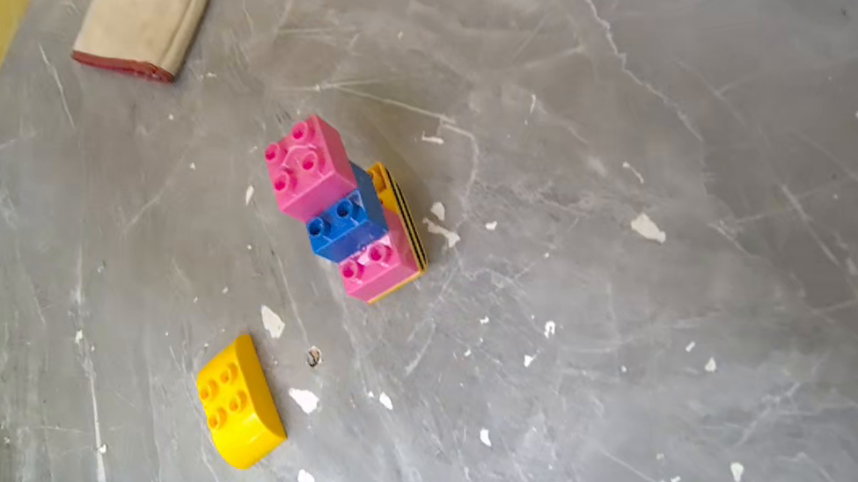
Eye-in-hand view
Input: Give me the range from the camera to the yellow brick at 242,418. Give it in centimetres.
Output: about 32.3 centimetres
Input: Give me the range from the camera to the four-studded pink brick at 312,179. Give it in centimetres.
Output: about 26.7 centimetres
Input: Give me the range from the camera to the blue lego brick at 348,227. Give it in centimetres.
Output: about 27.4 centimetres
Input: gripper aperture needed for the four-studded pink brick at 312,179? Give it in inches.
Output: about 1.5 inches
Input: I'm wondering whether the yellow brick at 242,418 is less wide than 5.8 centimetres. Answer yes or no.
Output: yes
